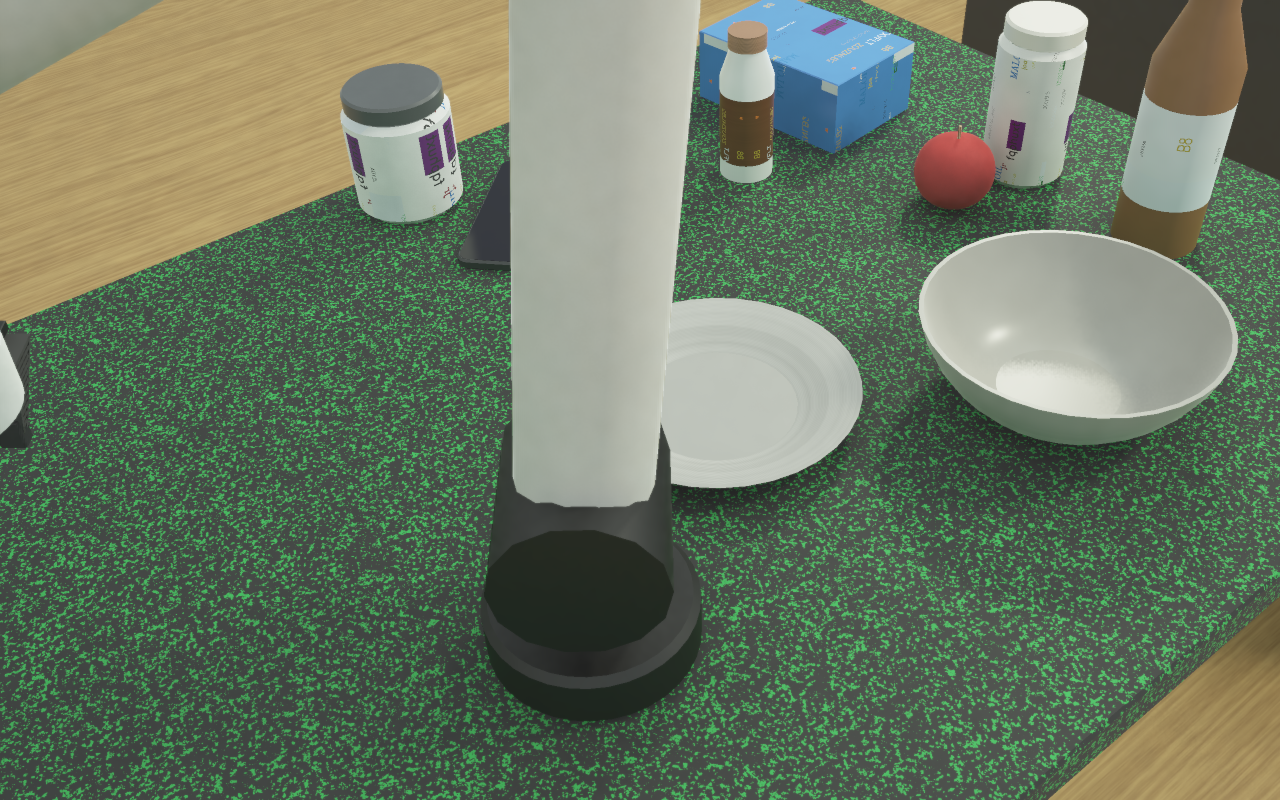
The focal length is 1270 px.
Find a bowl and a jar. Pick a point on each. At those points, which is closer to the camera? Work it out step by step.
Bowl: pixel (1075, 334), depth ≈ 84.2 cm
Jar: pixel (1035, 92), depth ≈ 93.2 cm
Comparison: 84.2 < 93.2
Closer to the camera: bowl
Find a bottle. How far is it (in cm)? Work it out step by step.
Location: (746, 105)
Edges: (747, 21), (747, 182)
Size in the image = 182 - 21 = 161 px
Physical size ≈ 12.5 cm
Depth = focal length · physical size / size in the image = 1270 · 12.5 / 161 = 98.6 cm
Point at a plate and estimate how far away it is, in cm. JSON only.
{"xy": [752, 392], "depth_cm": 82.0}
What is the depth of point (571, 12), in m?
0.419
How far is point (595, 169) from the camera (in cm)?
45.6
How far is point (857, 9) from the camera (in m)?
1.245
